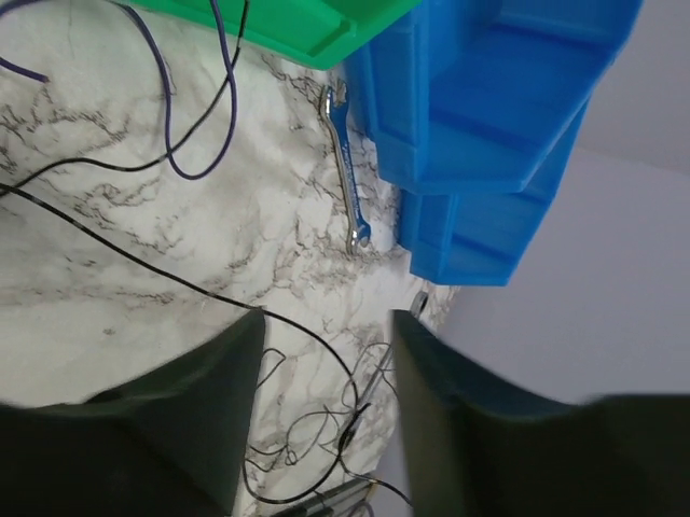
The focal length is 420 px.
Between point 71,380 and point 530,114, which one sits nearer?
point 71,380

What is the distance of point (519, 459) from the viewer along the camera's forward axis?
0.157ft

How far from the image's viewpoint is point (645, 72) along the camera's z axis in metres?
0.615

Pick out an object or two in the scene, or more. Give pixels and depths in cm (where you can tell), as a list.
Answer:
- green bin [290, 22]: 15.0 cm
- black wire [163, 273]
- blue wire [168, 112]

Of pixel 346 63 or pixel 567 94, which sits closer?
pixel 346 63

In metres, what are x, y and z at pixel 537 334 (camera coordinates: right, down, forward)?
(0.344, 0.129, 0.763)

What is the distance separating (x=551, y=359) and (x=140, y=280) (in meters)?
0.736

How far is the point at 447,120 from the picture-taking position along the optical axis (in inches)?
12.10

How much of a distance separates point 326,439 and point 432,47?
1.332 feet

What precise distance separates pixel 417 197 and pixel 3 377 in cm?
30.6

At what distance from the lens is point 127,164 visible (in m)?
0.162

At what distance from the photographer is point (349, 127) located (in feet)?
0.924

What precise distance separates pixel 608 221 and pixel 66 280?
34.15 inches

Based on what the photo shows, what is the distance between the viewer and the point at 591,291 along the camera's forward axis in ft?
2.483

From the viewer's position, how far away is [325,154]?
0.270 m

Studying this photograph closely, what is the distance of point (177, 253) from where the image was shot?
19.9cm

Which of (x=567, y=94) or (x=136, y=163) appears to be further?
(x=567, y=94)

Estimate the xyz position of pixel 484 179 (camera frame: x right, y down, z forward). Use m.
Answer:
(0.087, -0.054, 0.270)
